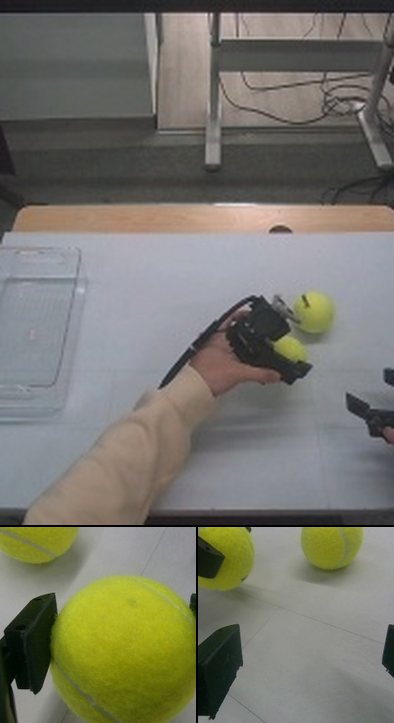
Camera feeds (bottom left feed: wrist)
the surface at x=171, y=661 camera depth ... 3.0 in
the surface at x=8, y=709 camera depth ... 2.1 in
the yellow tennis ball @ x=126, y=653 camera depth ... 3.0 in
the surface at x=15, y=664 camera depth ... 3.2 in
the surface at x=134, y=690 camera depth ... 3.0 in
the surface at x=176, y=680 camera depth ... 3.0 in
